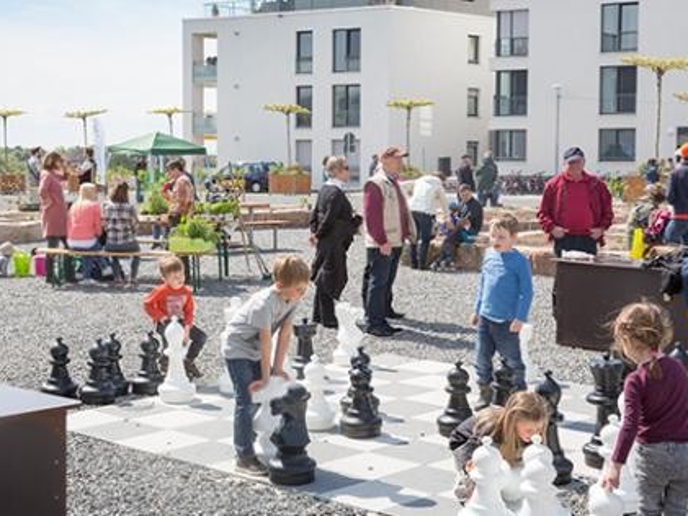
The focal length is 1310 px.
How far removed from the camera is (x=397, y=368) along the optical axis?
1030 centimetres

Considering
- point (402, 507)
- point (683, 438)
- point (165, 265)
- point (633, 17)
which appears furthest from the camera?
point (633, 17)

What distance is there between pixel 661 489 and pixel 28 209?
26568mm

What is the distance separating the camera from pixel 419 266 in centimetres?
1847

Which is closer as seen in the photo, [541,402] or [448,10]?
[541,402]

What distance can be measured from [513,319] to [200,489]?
272cm

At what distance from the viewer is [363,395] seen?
25.7 ft

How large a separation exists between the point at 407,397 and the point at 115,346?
2.04 m

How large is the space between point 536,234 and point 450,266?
12.0ft

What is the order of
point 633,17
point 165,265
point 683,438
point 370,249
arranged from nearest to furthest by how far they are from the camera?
point 683,438 < point 165,265 < point 370,249 < point 633,17

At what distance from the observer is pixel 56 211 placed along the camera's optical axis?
16569mm

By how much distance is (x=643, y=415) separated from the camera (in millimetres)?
5310

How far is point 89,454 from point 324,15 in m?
54.7

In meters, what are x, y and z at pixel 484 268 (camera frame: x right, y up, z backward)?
(0.93, -0.07, -8.71)

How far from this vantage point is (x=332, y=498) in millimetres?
6446

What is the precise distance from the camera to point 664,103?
49.4 metres

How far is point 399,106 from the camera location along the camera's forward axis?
5470 cm

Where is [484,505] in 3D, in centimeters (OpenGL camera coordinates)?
(57, -100, -534)

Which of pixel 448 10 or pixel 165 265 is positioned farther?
pixel 448 10

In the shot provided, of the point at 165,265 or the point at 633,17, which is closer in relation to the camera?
the point at 165,265

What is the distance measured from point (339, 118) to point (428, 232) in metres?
41.9

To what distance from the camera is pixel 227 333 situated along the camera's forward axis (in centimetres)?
694

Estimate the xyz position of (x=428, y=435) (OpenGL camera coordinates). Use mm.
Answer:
(511, -1067, -7918)
